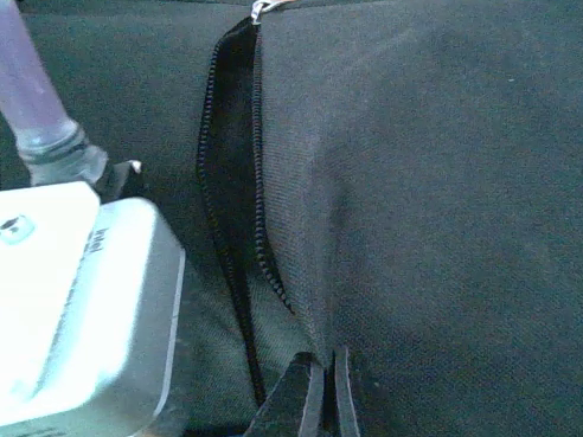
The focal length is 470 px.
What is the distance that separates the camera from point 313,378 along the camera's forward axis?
0.258 ft

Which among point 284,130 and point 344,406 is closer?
point 344,406

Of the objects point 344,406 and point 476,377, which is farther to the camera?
point 476,377

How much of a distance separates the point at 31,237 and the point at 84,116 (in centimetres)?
8.5

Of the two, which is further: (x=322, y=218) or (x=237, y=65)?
(x=237, y=65)

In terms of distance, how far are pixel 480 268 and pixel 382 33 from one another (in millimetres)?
82

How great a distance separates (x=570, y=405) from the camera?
12.4cm

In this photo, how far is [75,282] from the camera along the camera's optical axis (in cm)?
7.3

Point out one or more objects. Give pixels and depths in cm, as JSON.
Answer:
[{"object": "open zip", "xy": [234, 165], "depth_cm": 15.3}]

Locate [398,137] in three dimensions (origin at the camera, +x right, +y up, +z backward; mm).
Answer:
(33, 25, -141)

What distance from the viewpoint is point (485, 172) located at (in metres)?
0.140

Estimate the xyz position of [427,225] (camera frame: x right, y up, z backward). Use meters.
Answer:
(0.040, -0.002, -0.134)

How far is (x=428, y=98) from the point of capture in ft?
0.478

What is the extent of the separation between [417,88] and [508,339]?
81mm

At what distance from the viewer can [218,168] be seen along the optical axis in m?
0.152

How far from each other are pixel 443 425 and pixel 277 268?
62mm

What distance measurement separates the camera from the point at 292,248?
119 mm

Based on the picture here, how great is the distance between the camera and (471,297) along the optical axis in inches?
5.05
